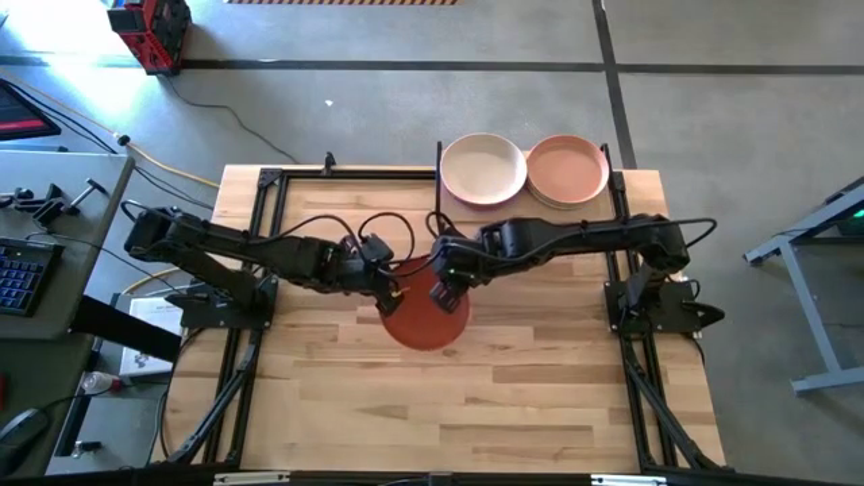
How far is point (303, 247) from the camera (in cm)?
68.8
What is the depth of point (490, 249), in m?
0.66
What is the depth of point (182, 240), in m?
0.64
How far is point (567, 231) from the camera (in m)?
0.65
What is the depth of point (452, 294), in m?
0.77
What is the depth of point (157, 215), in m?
0.69
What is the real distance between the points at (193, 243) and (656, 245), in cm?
69.4
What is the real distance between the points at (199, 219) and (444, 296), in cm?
41.5
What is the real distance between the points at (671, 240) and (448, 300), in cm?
37.3
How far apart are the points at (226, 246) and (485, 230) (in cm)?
40.2
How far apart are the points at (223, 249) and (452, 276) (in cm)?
38.4
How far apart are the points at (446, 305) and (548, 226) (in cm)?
23.0
